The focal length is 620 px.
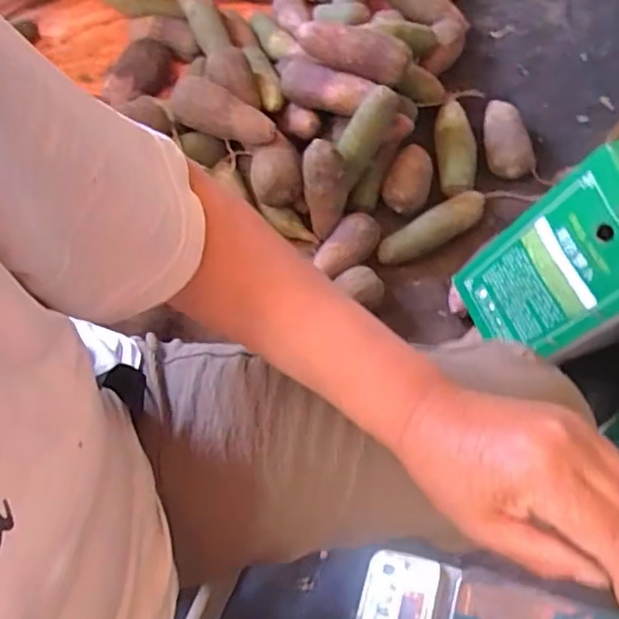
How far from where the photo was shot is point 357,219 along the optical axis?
0.899 m

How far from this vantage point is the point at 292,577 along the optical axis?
2.422 ft

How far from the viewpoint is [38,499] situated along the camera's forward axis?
10.48 inches

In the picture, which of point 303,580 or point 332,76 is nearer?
point 303,580

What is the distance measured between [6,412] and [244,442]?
0.624ft

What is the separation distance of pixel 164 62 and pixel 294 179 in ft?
1.321

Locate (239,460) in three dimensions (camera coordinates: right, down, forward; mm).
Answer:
(-47, 99, 411)

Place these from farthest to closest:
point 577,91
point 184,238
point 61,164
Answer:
point 577,91 > point 184,238 > point 61,164

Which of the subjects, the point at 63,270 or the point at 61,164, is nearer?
the point at 61,164

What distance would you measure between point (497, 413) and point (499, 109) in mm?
800

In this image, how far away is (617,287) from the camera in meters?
0.573

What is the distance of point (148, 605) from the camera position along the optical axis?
15.06 inches

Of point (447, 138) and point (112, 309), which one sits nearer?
point (112, 309)

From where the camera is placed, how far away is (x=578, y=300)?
0.618 meters

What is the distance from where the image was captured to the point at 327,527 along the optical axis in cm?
42.8

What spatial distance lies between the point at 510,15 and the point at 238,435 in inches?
44.05

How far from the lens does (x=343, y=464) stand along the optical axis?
0.397m

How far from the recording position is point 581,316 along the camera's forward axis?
615 millimetres

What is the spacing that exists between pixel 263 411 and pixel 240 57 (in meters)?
0.713

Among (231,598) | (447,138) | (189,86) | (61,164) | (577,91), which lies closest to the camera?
(61,164)

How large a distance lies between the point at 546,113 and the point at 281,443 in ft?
3.047

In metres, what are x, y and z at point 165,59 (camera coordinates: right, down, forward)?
(-0.257, -0.446, 1.081)

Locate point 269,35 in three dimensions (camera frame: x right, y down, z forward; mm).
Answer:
(-69, -473, 1050)
